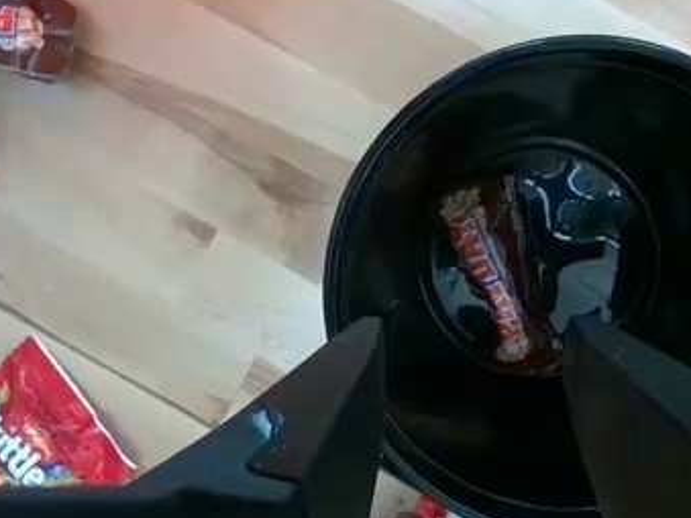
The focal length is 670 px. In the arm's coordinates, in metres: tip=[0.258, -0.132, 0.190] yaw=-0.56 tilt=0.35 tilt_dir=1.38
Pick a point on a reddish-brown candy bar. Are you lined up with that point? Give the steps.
Reddish-brown candy bar: pixel (480, 211)
Where the gripper would land: (510, 270)
Gap right in the image ≈ -0.012 m
Gap up in the image ≈ 0.025 m
Image right, in the arm's axes = (cos(yaw), sin(yaw)) = (cos(-0.56), sin(-0.56)) = (0.847, -0.531)
Image up, in the arm's axes = (-sin(yaw), cos(yaw)) = (0.531, 0.847)
Move = gap right · image right + gap up · image up = -0.012 · (0.847, -0.531) + 0.025 · (0.531, 0.847) = (0.003, 0.028) m
Target = tip + move = (0.258, -0.132) + (0.003, 0.028) = (0.261, -0.104) m
Length of the move = √(0.003² + 0.028²) = 0.028 m
Lined up (within 0.02 m)? 0.028 ≥ 0.02, so no
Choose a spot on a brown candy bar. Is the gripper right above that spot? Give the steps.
Brown candy bar: pixel (5, 31)
Where the gripper would land: (510, 270)
Gap right in the image ≈ -0.221 m
Gap up in the image ≈ 0.104 m
Image right, in the arm's axes = (cos(yaw), sin(yaw)) = (cos(-0.56), sin(-0.56)) = (0.847, -0.531)
Image up, in the arm's axes = (-sin(yaw), cos(yaw)) = (0.531, 0.847)
Move = gap right · image right + gap up · image up = -0.221 · (0.847, -0.531) + 0.104 · (0.531, 0.847) = (-0.132, 0.205) m
Target = tip + move = (0.258, -0.132) + (-0.132, 0.205) = (0.126, 0.073) m
Length of the move = √((-0.132)² + 0.205²) = 0.244 m
Lined up (within 0.02 m)? 0.244 ≥ 0.02, so no
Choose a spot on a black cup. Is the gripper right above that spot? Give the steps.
Black cup: pixel (606, 100)
Where the gripper would land: (510, 270)
Gap right in the image ≈ 0.033 m
Gap up in the image ≈ 0.062 m
Image right, in the arm's axes = (cos(yaw), sin(yaw)) = (cos(-0.56), sin(-0.56)) = (0.847, -0.531)
Image up, in the arm's axes = (-sin(yaw), cos(yaw)) = (0.531, 0.847)
Move = gap right · image right + gap up · image up = 0.033 · (0.847, -0.531) + 0.062 · (0.531, 0.847) = (0.061, 0.035) m
Target = tip + move = (0.258, -0.132) + (0.061, 0.035) = (0.319, -0.097) m
Length of the move = √(0.061² + 0.035²) = 0.070 m
Lined up (within 0.02 m)? 0.070 ≥ 0.02, so no
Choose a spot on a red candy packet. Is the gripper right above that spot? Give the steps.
Red candy packet: pixel (31, 437)
Where the gripper would land: (510, 270)
Gap right in the image ≈ -0.224 m
Gap up in the image ≈ -0.081 m
Image right, in the arm's axes = (cos(yaw), sin(yaw)) = (cos(-0.56), sin(-0.56)) = (0.847, -0.531)
Image up, in the arm's axes = (-sin(yaw), cos(yaw)) = (0.531, 0.847)
Move = gap right · image right + gap up · image up = -0.224 · (0.847, -0.531) + (-0.081) · (0.531, 0.847) = (-0.233, 0.050) m
Target = tip + move = (0.258, -0.132) + (-0.233, 0.050) = (0.025, -0.082) m
Length of the move = √((-0.233)² + 0.050²) = 0.238 m
Lined up (within 0.02 m)? 0.238 ≥ 0.02, so no
